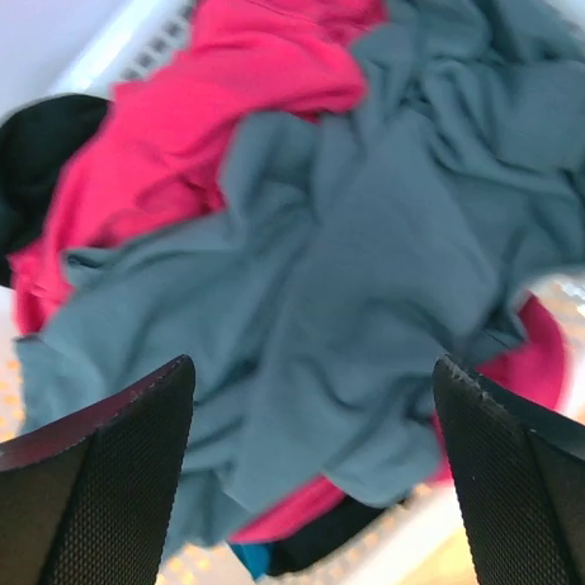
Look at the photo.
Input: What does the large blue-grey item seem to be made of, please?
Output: Soft fabric
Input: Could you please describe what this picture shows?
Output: A gripper's two dark fingers are above a loose pile of blue-grey, pinkish-red and black garments or cloths in what looks like a white container with holes in it.
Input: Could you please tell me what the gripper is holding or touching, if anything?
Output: The gripper doesn't appear to be holding anything; its fingers are apart above the pile.
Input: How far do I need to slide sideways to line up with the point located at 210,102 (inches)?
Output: 1.8 inches left.
